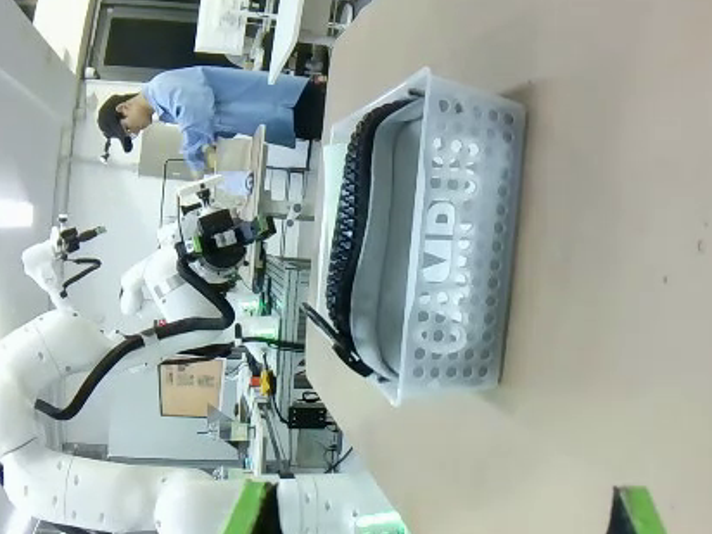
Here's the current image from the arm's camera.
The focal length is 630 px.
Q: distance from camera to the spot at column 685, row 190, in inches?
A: 10.1 in.
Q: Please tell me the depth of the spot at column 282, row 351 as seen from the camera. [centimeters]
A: 209.9 cm.
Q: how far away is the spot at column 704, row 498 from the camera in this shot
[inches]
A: 9.2 in.
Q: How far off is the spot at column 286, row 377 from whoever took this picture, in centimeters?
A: 210.4 cm.
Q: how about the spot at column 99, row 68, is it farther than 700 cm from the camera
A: Nope.
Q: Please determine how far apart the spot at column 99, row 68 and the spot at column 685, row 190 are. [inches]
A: 195.3 in.
